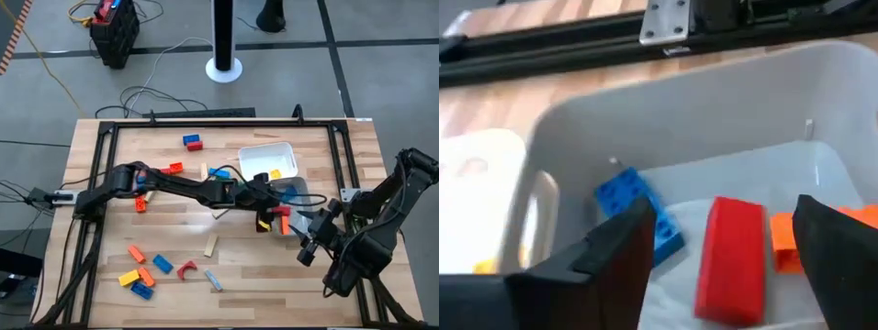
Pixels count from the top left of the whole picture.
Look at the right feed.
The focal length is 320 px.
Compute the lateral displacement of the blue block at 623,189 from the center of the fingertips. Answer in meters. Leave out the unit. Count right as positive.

-0.059

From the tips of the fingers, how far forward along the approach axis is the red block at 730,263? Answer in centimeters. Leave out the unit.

4.0

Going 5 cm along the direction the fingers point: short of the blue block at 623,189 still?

yes

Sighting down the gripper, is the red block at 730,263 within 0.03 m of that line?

no

